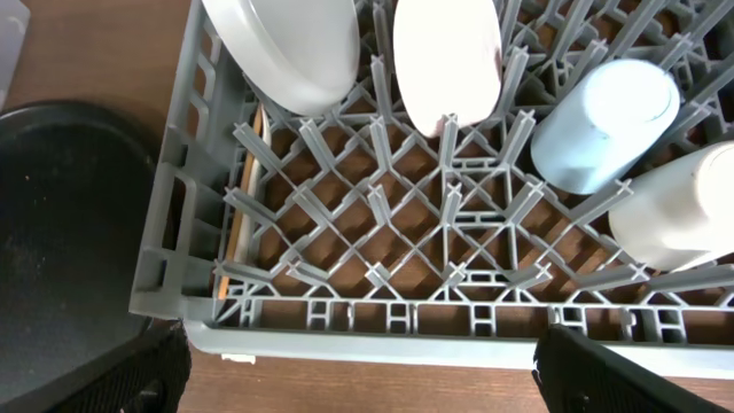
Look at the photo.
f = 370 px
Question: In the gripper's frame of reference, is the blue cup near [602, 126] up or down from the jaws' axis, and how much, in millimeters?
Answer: The gripper's vertical error to the blue cup near [602, 126], expressed in its own frame, is 20 millimeters up.

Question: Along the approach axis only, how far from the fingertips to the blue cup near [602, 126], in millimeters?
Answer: Still 159 millimeters.

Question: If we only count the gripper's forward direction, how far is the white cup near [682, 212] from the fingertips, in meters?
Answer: 0.130 meters in the pointing direction.

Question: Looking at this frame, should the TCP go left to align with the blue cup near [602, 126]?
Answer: No

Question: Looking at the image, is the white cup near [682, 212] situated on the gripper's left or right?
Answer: Confirmed: right.

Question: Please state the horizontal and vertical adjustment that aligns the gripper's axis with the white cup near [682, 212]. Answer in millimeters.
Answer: Move 191 millimeters to the right and 25 millimeters down.

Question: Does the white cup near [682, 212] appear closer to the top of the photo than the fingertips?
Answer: Yes.

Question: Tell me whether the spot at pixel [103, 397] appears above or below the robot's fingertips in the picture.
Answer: The spot at pixel [103, 397] appears below the robot's fingertips in the picture.

